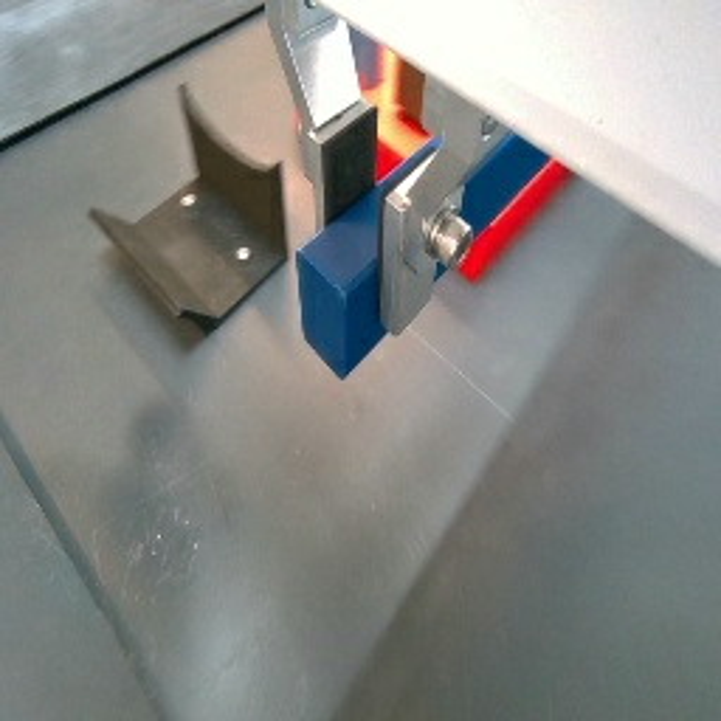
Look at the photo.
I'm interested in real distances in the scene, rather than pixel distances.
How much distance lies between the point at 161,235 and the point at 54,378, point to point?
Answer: about 12.2 cm
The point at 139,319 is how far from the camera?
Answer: about 34.9 cm
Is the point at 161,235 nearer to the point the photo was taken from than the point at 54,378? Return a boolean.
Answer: false
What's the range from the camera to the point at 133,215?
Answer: about 40.2 cm
